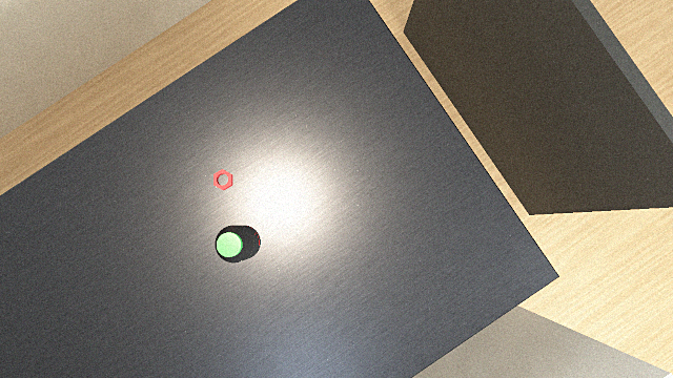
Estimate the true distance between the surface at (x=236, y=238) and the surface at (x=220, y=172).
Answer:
About 151 millimetres
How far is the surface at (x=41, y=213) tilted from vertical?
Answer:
About 90°
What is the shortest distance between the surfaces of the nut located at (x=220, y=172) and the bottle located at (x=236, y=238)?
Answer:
About 54 millimetres
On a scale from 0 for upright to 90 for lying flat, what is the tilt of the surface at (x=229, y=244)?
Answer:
About 90°
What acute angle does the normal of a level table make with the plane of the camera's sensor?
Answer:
About 87°
